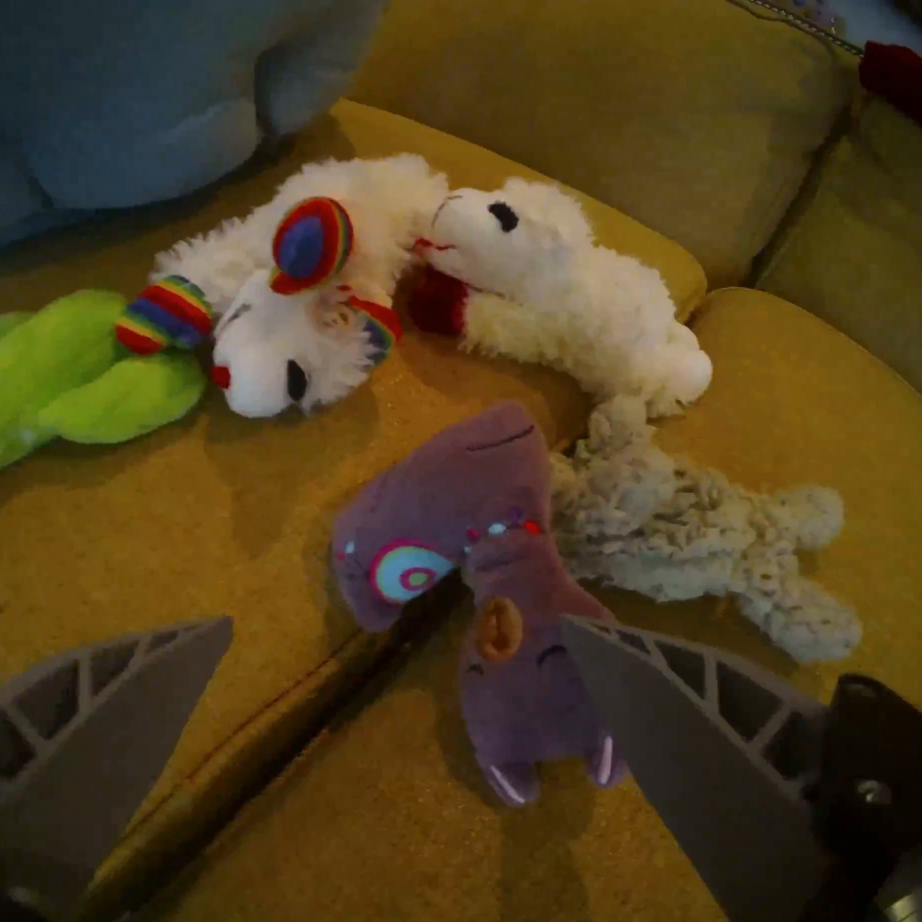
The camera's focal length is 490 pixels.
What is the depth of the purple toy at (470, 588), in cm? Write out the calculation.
Physical size ≈ 9.4 cm
Edge pixels: (416, 448), (538, 765)
Size in the image = √((538 − 416)² + (765 − 448)²) = 340 px
Distance from the camera = focal length × physical size ÷ size in the image = 490 × 9.4 ÷ 340 = 13.5 cm
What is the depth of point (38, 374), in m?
0.149
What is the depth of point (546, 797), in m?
0.127
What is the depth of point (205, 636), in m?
0.097
